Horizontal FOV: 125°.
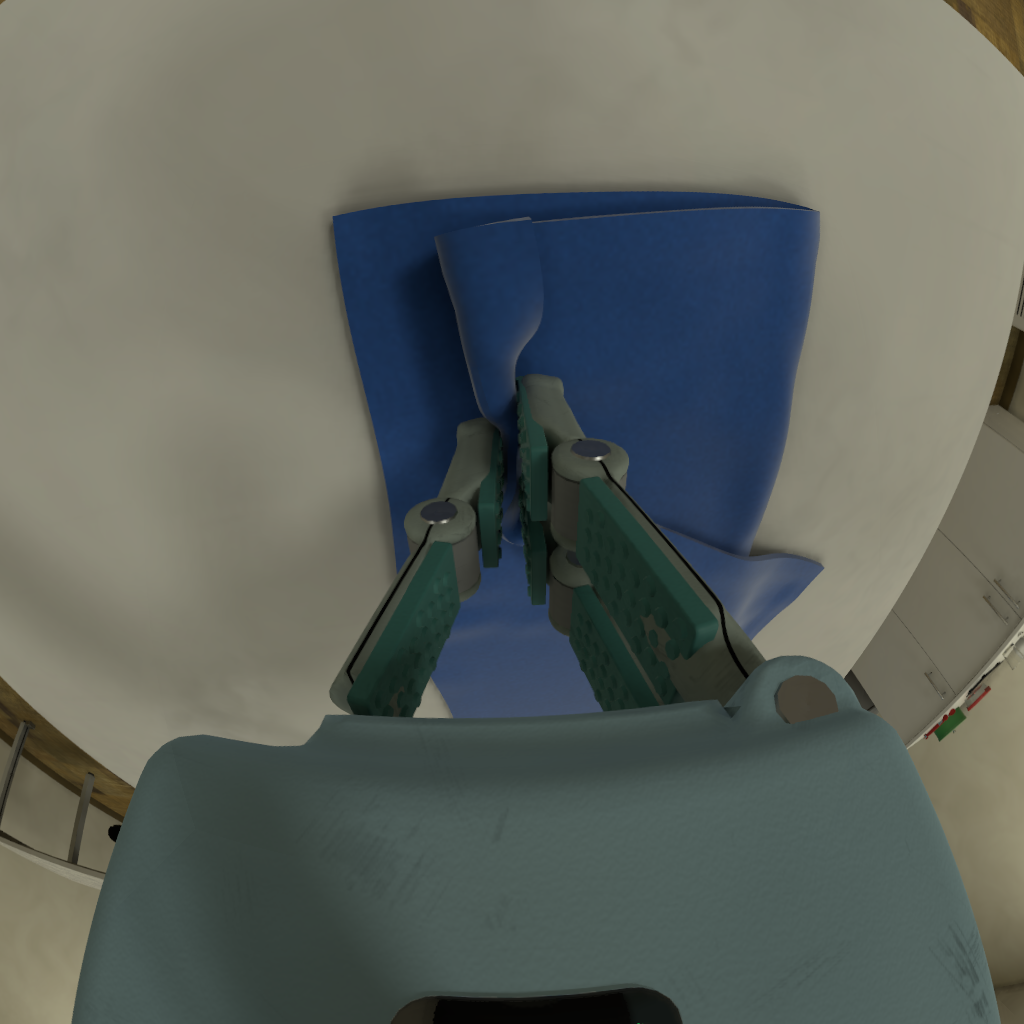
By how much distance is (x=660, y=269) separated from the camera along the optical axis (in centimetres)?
12.5

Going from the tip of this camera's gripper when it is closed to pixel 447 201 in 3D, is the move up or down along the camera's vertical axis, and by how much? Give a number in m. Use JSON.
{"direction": "up", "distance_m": 0.073}

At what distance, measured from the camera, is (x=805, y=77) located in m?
0.091

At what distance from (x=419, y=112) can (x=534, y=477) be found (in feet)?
0.352

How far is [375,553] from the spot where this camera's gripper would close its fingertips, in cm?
8.1

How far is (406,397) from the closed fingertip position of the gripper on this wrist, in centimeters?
4.3

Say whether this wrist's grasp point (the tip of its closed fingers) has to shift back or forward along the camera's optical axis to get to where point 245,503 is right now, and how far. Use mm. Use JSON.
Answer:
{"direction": "forward", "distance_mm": 28}

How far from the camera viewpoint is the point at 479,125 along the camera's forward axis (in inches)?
3.93

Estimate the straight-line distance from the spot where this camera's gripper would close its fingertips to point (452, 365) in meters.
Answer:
0.040

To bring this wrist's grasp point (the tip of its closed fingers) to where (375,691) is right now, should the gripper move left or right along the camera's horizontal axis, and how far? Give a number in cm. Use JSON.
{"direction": "left", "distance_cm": 1.9}

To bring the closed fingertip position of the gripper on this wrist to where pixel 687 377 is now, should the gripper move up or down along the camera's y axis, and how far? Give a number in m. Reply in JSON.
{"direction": "up", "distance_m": 0.034}

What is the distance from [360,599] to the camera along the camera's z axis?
0.196m

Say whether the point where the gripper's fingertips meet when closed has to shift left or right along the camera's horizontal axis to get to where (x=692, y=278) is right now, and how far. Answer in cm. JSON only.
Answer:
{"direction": "right", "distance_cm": 5.8}

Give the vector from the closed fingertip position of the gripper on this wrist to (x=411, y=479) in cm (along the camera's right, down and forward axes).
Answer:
(-3.5, 0.1, 3.0)

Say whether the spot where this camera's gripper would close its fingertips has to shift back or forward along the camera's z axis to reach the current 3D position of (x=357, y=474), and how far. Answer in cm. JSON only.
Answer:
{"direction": "forward", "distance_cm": 3.0}

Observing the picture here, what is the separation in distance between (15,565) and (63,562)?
0.044m

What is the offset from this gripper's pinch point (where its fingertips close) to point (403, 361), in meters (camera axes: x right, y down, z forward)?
(-0.033, -0.034, 0.005)

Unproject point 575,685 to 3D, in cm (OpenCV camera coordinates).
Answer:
(3.8, 10.3, 26.4)

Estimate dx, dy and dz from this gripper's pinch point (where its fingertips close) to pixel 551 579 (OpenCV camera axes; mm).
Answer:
(9, 27, -26)

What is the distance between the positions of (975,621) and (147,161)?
95.78 inches
